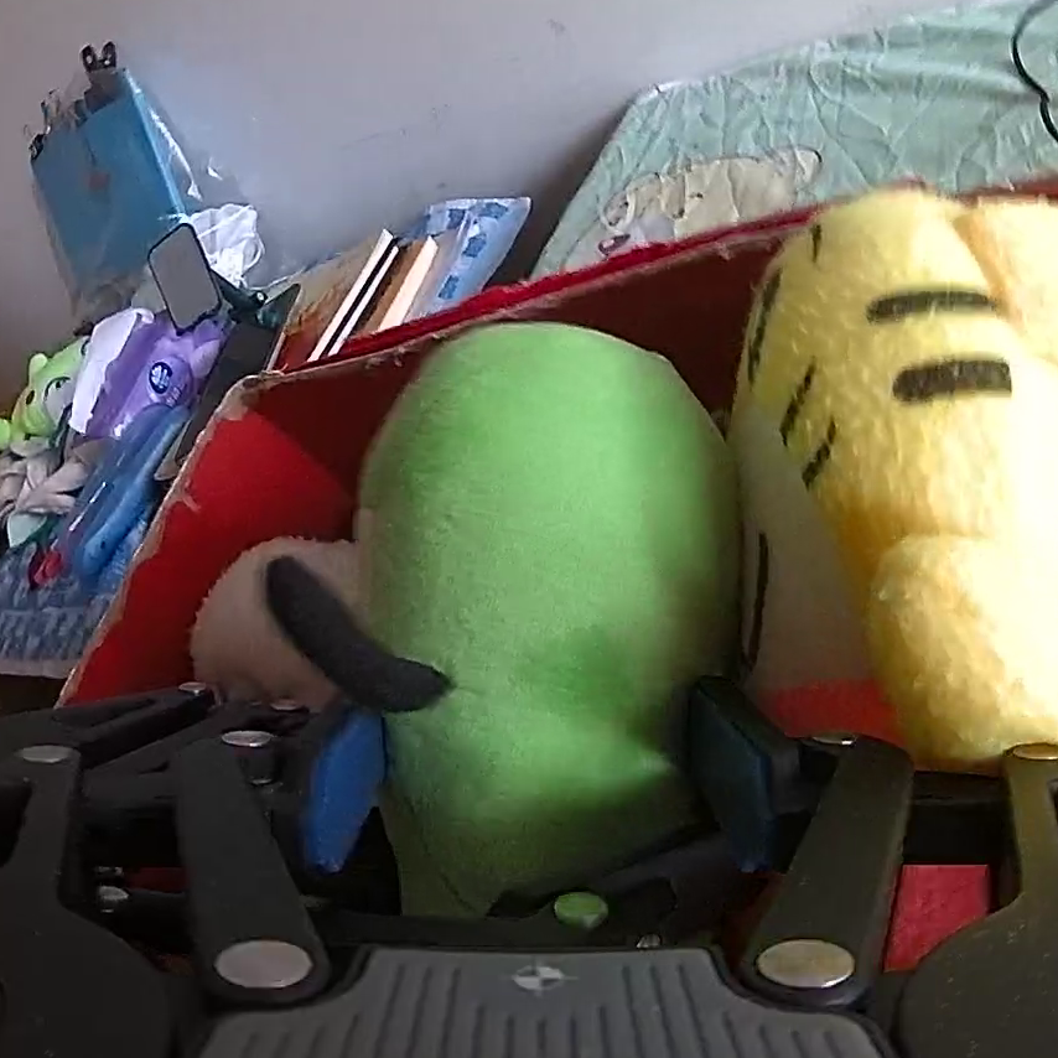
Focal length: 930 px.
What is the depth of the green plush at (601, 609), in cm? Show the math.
Actual size ≈ 5.8 cm
Edge pixels: (370, 631), (736, 597)
Size in pixels = sqrt((736 - 370)^2 + (631 - 597)^2) = 368 px
Distance from the camera = focal length * actual size / size in pixels = 930 * 5.8 / 368 = 14.7 cm
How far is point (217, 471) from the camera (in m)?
0.306
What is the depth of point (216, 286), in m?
0.747
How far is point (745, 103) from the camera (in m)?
0.551
